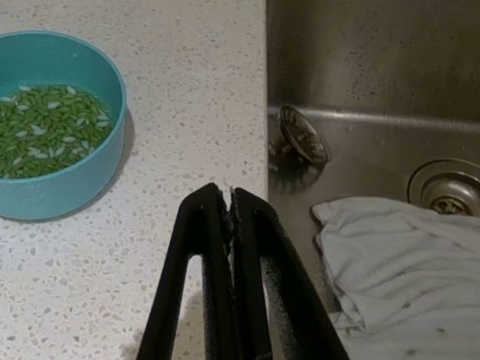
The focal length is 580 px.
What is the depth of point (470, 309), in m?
0.55
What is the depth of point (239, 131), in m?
0.39
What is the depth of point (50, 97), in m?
0.37
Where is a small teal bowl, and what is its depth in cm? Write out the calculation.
Pixel: (14, 60)
Edge pixels: (23, 32), (23, 220)
Size in the image = 220 - 32 = 188 px
True size ~ 11.4 cm
Depth = focal length * true size / size in the image = 580 * 11.4 / 188 = 35.2 cm
